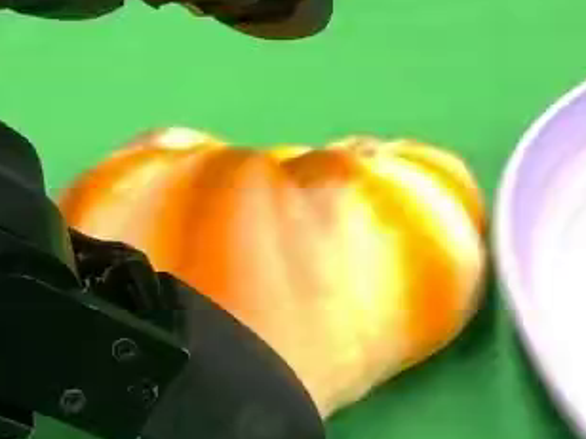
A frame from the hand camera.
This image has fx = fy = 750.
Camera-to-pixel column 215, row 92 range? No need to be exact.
29 centimeters.
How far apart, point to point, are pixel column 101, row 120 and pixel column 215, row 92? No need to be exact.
5 centimeters.
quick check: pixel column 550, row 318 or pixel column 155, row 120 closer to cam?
Pixel column 550, row 318.
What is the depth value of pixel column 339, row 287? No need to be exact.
15 centimeters.
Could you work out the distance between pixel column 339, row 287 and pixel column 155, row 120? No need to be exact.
15 centimeters.
